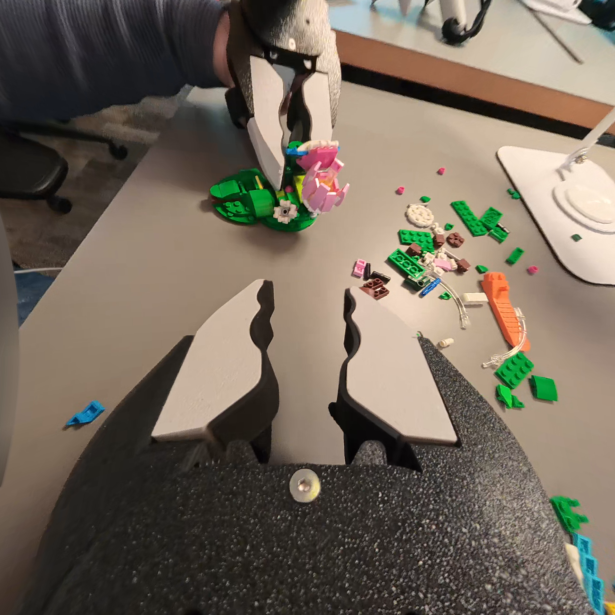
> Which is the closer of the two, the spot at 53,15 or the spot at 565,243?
spot at 53,15
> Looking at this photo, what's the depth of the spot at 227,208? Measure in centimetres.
22.6
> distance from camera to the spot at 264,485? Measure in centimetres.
4.9
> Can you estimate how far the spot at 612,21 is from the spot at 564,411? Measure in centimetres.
420.9
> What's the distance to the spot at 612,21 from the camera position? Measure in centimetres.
230.0
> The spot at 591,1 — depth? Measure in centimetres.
243.5
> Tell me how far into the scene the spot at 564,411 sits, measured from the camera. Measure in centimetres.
19.2
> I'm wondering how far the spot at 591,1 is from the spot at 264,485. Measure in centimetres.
463.1
